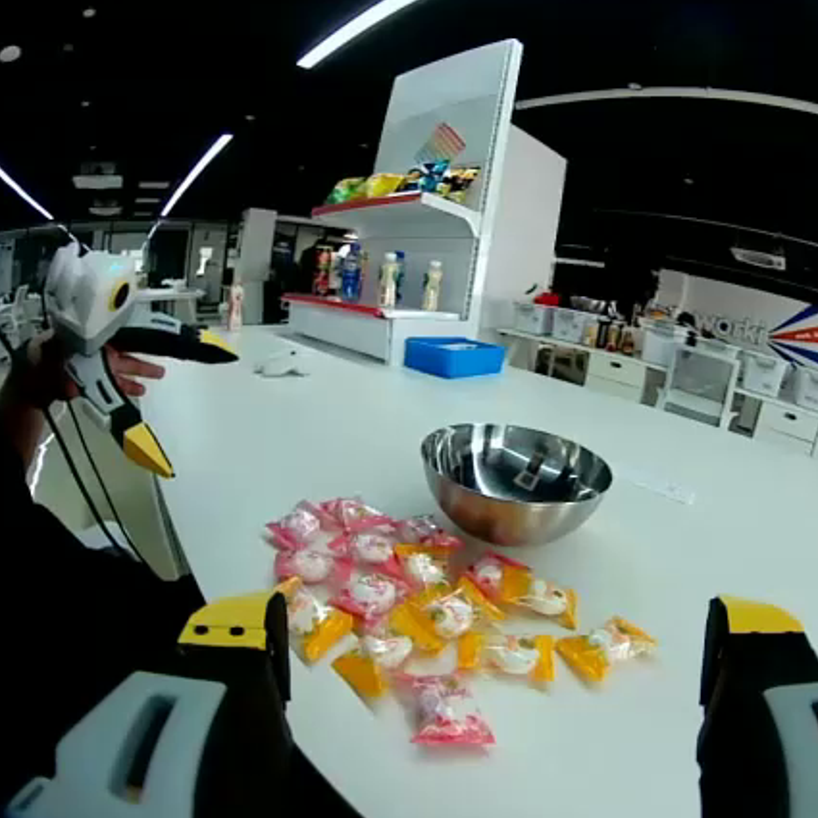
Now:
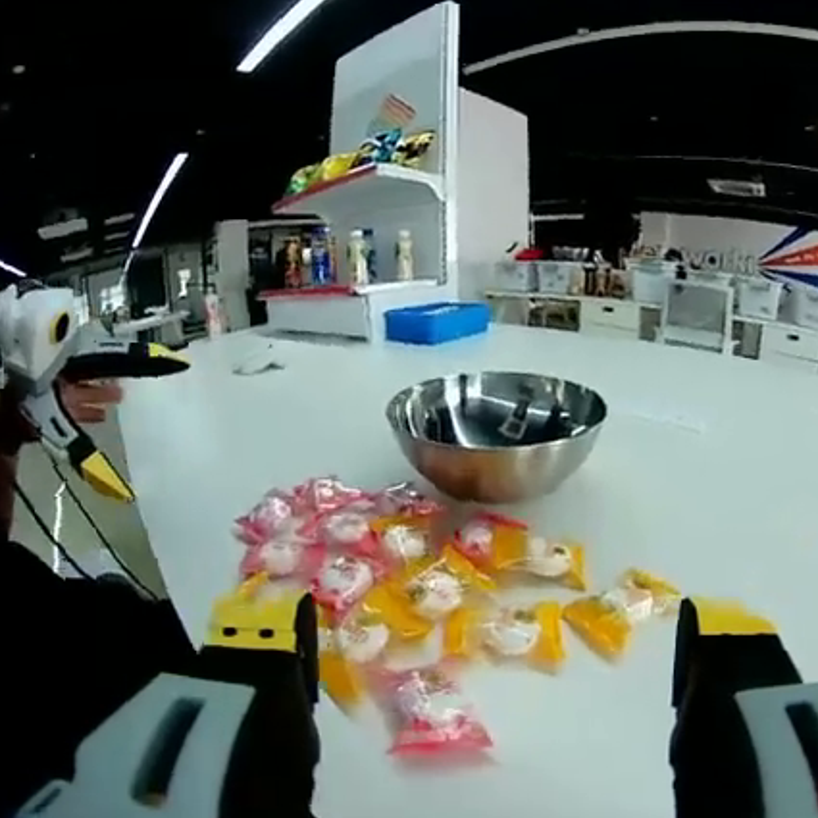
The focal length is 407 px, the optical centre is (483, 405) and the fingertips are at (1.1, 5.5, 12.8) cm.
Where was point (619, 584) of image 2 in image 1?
[605, 628]
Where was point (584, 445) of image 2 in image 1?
[588, 507]
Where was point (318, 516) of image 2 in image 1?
[346, 533]
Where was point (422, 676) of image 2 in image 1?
[442, 682]
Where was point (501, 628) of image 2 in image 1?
[507, 651]
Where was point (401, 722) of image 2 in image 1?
[421, 718]
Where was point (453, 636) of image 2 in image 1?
[466, 653]
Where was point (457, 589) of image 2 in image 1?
[470, 615]
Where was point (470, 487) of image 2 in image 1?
[486, 529]
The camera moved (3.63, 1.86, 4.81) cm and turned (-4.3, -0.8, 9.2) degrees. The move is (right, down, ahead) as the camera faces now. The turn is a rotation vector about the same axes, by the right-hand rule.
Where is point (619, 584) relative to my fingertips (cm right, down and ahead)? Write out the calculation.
Match in image 1: (605, 628)
Lens distortion: too large to triangulate
Depth ≈ 26.1 cm
Right of the camera ≈ 9.8 cm
Down from the camera ≈ 12.9 cm
Offset = (right, down, depth) - fingertips = (9.8, 12.9, 26.1) - (1.1, 5.5, 12.8) = (8.7, 7.4, 13.3) cm
Would closing now pinch that exact spot? no
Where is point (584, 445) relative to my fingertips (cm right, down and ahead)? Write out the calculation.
Match in image 1: (588, 507)
Lens distortion: too large to triangulate
Depth ≈ 30.9 cm
Right of the camera = (x - centre x) * depth / focal length = (584 - 483) * 30.9 / 407 = 7.7 cm
Down from the camera = (y - centre y) * depth / focal length = (445 - 405) * 30.9 / 407 = 3.0 cm
Offset = (right, down, depth) - fingertips = (7.7, 3.0, 30.9) - (1.1, 5.5, 12.8) = (6.6, -2.5, 18.1) cm
Would closing now pinch that exact spot? no
